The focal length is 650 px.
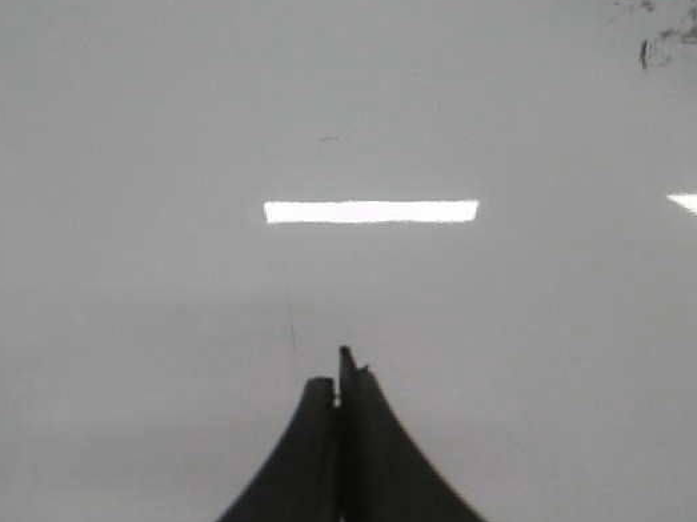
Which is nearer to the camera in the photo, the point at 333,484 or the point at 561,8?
the point at 333,484

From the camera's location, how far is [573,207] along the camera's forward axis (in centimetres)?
31.3

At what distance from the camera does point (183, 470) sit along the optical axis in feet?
0.991

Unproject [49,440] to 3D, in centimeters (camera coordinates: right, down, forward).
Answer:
(-13.6, 8.2, 30.0)

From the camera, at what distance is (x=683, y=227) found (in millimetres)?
315

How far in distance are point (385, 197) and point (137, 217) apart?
11.8cm

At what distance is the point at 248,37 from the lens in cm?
31.6

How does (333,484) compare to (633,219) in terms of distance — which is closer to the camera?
(333,484)

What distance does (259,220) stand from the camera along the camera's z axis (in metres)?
0.308

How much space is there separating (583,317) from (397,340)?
3.39 inches

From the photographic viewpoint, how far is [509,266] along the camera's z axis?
12.16 inches

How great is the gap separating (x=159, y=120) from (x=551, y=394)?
0.732 ft

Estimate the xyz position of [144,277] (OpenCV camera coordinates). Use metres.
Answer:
(-0.096, 0.008, 0.306)

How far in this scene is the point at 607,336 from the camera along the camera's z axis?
30.7 centimetres

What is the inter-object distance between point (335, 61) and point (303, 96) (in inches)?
0.91

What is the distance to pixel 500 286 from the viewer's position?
1.010 ft

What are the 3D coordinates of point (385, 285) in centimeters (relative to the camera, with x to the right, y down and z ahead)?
(1.7, 1.1, 30.6)

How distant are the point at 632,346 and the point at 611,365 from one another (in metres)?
0.013

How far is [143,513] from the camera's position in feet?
0.984

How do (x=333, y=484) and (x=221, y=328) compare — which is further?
(x=221, y=328)

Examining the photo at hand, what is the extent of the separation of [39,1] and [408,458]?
320 millimetres
